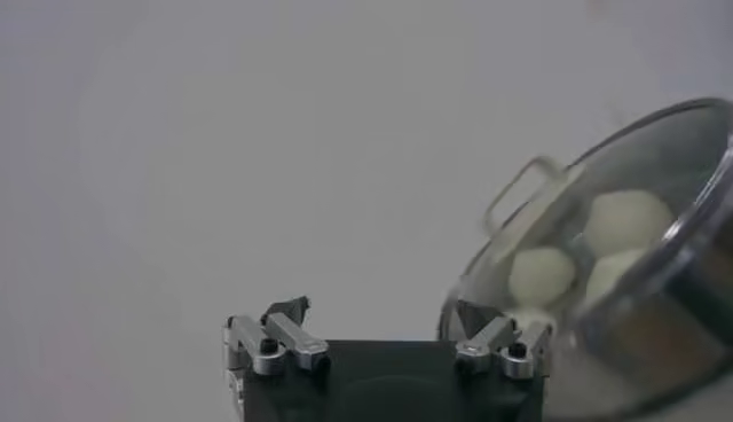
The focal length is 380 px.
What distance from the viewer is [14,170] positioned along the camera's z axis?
2.086ft

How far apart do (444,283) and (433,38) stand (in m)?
0.432

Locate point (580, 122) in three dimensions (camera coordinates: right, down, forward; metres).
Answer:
(0.377, -0.160, 0.665)

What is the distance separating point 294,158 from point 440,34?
0.336 meters

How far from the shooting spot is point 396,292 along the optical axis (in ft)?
2.190

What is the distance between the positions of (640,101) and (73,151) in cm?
100.1

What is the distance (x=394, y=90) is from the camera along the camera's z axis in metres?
0.663

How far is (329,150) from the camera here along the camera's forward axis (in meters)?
0.666

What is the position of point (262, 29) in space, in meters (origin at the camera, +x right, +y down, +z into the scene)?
(-0.187, -0.324, 0.664)

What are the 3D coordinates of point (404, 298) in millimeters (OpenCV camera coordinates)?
(65, 152, 668)

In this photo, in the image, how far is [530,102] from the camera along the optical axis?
2.171 feet

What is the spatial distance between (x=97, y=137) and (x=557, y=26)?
82.7 centimetres

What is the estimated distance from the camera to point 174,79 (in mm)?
658

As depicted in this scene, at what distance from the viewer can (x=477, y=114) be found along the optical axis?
2.169 feet

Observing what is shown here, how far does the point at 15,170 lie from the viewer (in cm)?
63.6

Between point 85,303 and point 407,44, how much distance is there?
0.728m

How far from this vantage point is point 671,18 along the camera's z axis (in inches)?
26.34

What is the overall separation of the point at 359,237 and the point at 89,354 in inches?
20.56
